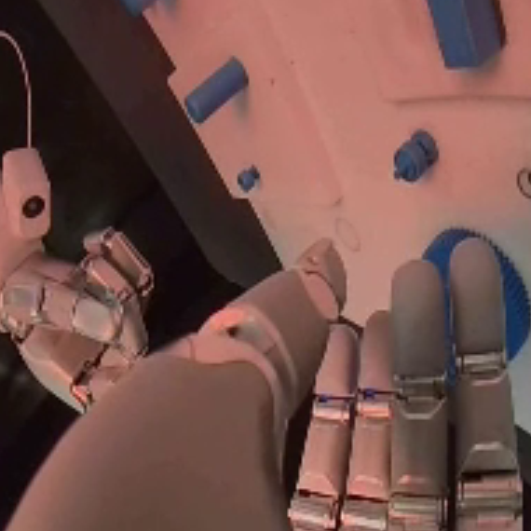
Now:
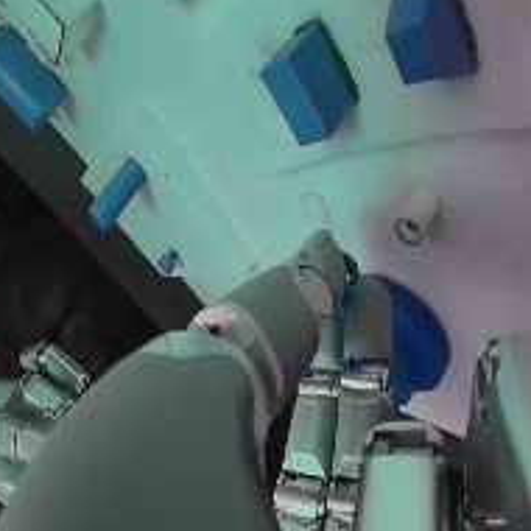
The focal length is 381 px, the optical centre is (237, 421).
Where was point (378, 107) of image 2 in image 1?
[522, 57]
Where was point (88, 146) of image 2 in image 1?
[181, 46]
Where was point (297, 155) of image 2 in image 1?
[425, 85]
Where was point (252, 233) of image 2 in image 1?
[349, 162]
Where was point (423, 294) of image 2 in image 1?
[516, 259]
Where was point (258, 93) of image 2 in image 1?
[400, 14]
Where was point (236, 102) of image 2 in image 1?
[372, 19]
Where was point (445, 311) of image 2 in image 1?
out of view
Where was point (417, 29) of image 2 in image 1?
out of view
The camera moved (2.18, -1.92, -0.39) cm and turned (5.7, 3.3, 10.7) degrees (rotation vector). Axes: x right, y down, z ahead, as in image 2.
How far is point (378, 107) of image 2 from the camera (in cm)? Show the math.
Same point in image 1: (522, 57)
Lens distortion: too large to triangulate
Depth by eye: about 8.7 cm
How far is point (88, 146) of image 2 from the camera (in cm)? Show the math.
Same point in image 1: (181, 46)
Lens distortion: too large to triangulate
Depth by eye: about 24.8 cm
